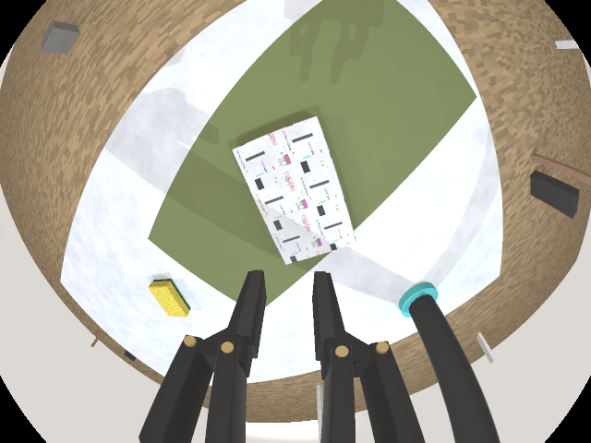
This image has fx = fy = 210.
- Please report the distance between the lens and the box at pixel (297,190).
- 10.1 in
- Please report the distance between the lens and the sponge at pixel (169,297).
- 13.7 in
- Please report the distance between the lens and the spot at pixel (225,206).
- 11.5 in
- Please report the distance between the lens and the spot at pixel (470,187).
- 10.5 in
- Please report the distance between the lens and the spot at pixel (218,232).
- 12.2 in
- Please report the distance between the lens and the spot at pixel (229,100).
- 9.0 in
